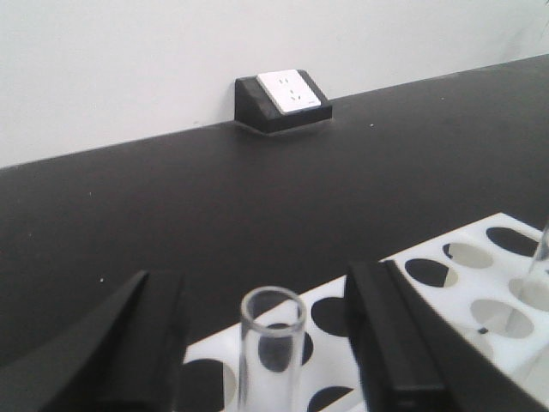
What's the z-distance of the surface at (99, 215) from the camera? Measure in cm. 42.3 centimetres or so.
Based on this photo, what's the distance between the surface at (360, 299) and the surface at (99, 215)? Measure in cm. 37.4 centimetres
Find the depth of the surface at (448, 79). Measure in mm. Approximately 1019 millimetres.
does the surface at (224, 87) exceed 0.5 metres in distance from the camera yep
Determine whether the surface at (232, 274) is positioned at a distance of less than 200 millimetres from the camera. nope
